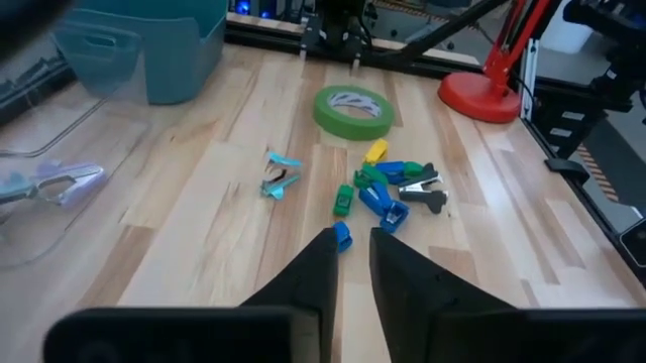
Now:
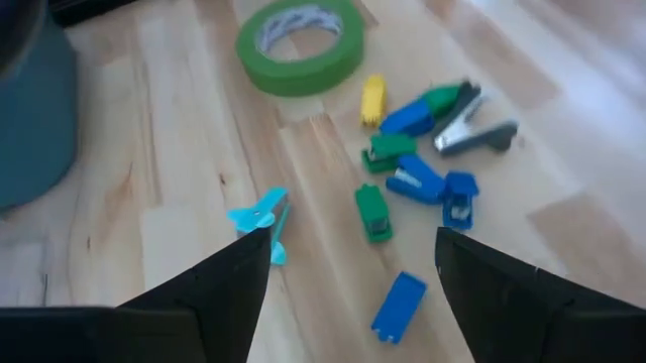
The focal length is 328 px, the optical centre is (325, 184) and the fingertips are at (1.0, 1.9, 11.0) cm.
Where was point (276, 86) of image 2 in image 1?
[327, 121]
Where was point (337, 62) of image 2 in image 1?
[367, 127]
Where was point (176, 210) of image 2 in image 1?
[232, 148]
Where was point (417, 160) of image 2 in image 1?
[384, 188]
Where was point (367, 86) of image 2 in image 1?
[376, 144]
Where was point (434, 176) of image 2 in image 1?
[388, 198]
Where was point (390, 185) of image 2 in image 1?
[361, 193]
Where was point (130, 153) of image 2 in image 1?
[222, 113]
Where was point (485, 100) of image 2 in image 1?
[437, 181]
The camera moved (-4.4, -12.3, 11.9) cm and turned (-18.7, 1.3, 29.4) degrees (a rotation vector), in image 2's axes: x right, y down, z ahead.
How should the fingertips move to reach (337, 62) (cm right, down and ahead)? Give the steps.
Same point in image 1: (367, 127)
Lens distortion: small
Without the rotation = (367, 127) rotated by (18.7, -1.3, -29.4) degrees = (298, -3)
Parallax in y = -3 - 62 = -65 px
Pixels from centre = -3 - 184 = -187 px
Depth = (focal length * move down - pixels from centre * move ahead) / parallax = (328 * (-12.3) - (-187) * 11.9) / (-65) = (-4034.4 - (-2225.3)) / (-65) = -1809.1 / (-65) = 27.8 cm
Right of the camera = (x - centre x) * depth / focal length = (337 - 325) * 27.8 / 328 = 1.0 cm
Down from the camera = (y - centre y) * depth / focal length = (62 - 184) * 27.8 / 328 = -10.3 cm
Offset = (right, down, depth) - fingertips = (1.0, -10.3, 27.8) - (1.0, 1.9, 11.0) = (0.0, -12.2, 16.8) cm
Between the fingers? no
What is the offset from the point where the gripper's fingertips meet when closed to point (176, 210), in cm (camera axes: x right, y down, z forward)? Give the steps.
Same point in image 1: (232, 148)
Lens distortion: small
Without the rotation = (232, 148) rotated by (18.7, -1.3, -29.4) degrees = (183, 95)
Parallax in y = 95 - 210 = -115 px
Pixels from centre = 95 - 184 = -89 px
Depth = (focal length * move down - pixels from centre * move ahead) / parallax = (328 * (-12.3) - (-89) * 11.9) / (-115) = (-4034.4 - (-1059.1)) / (-115) = -2975.3 / (-115) = 25.9 cm
Right of the camera = (x - centre x) * depth / focal length = (176 - 325) * 25.9 / 328 = -11.8 cm
Down from the camera = (y - centre y) * depth / focal length = (210 - 184) * 25.9 / 328 = 2.1 cm
Offset = (right, down, depth) - fingertips = (-11.8, 2.1, 25.9) - (1.0, 1.9, 11.0) = (-12.8, 0.2, 14.9) cm
Between the fingers? no
